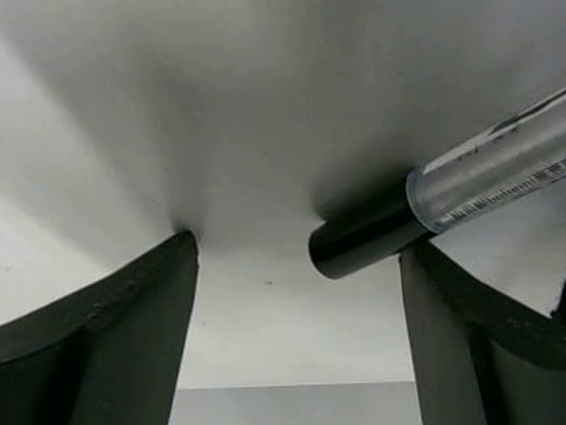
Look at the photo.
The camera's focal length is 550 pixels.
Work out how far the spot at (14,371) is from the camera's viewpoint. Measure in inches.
about 2.6in
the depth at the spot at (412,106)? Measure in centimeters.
about 9.0cm
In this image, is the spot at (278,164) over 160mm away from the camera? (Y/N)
N
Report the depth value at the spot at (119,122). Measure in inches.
about 3.9in
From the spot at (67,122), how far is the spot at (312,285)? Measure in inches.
about 3.8in
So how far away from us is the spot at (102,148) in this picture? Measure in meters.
about 0.106m
